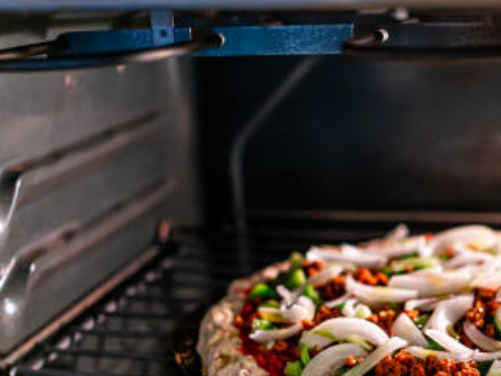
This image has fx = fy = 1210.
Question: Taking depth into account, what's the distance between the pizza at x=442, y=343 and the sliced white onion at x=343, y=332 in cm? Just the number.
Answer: 6.5

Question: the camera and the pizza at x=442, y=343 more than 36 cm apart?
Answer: Yes

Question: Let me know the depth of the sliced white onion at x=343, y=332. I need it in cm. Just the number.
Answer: 78.8

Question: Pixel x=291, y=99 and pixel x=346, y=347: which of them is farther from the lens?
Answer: pixel x=291, y=99

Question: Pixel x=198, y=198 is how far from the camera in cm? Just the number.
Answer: 109.6

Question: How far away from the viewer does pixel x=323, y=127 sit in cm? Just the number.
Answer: 107.3

